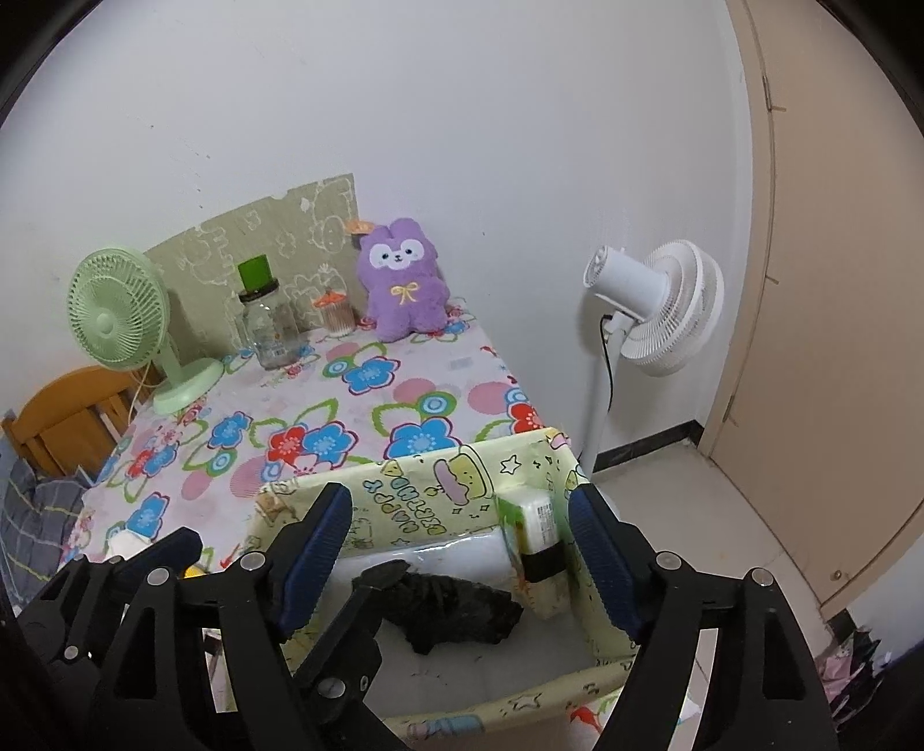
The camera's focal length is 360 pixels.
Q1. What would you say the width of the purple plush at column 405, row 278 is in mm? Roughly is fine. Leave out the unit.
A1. 135

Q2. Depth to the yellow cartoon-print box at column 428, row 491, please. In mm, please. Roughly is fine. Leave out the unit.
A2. 220

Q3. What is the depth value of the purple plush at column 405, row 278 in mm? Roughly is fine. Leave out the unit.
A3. 545

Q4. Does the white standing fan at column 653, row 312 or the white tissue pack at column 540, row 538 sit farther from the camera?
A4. white standing fan

